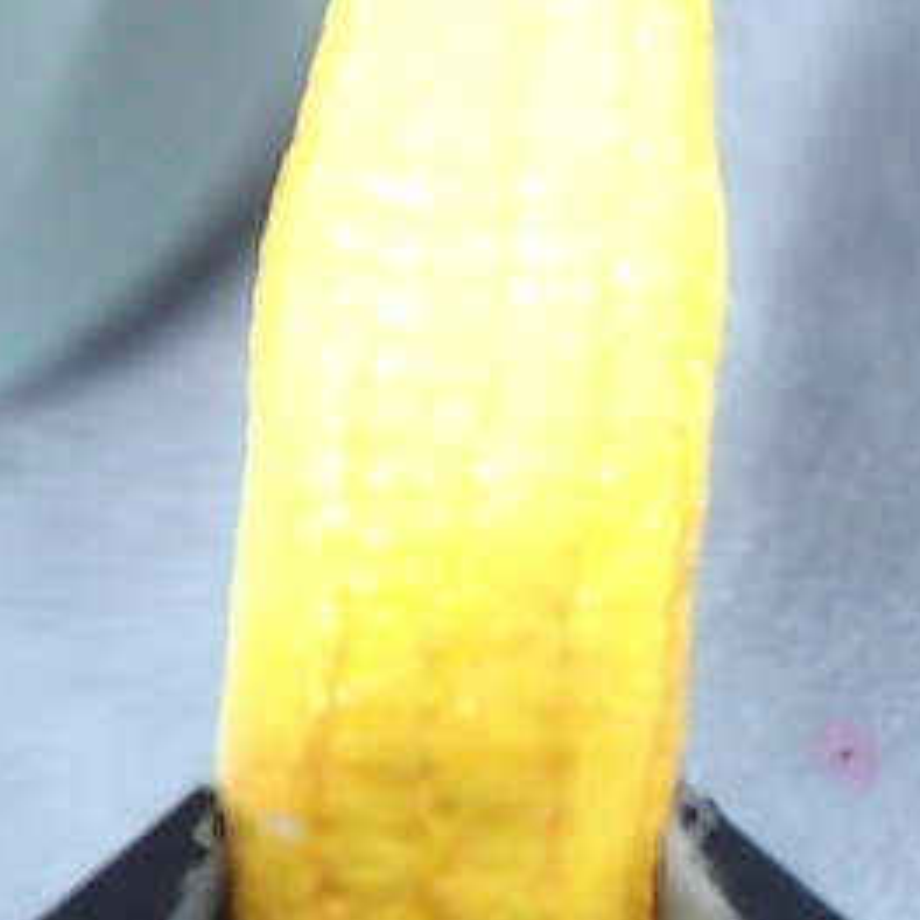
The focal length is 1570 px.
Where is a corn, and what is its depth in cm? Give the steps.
Pixel: (491, 246)
Edge pixels: (239, 556), (686, 591)
Size in pixels = sqrt((686 - 239)^2 + (591 - 556)^2) = 448 px
Real size: about 3.3 cm
Distance = focal length * real size / size in pixels = 1570 * 3.3 / 448 = 11.6 cm
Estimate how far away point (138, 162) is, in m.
0.23
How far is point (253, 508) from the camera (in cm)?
11.6
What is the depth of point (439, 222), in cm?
11.2
